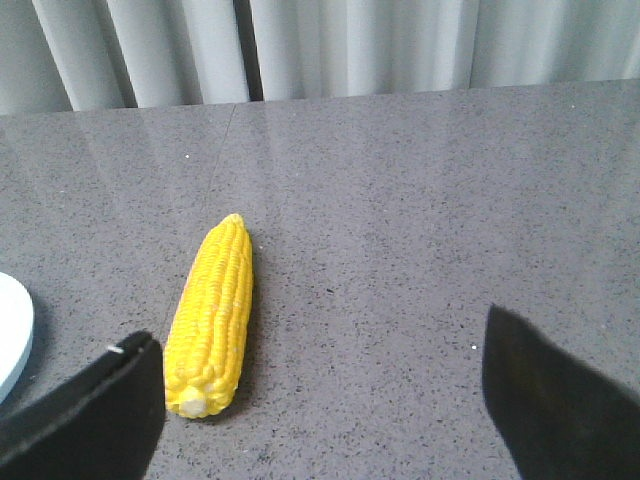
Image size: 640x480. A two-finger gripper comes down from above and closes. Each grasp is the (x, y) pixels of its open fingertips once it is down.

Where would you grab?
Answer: [[167, 308], [276, 292]]

